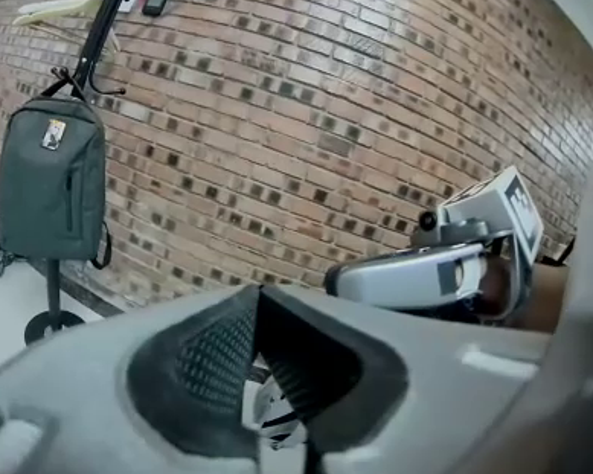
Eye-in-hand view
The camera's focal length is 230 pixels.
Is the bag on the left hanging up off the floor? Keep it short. Yes, it's hanging.
How far is pixel (243, 221) located from the backpack located at (52, 180)? ~59.3 cm
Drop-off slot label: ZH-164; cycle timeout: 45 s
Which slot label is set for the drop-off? The drop-off slot label is ZH-164.
Pixel (305, 139): less than 90 cm from camera? yes
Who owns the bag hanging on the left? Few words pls Can't tell from the photo.
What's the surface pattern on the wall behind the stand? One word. Brick
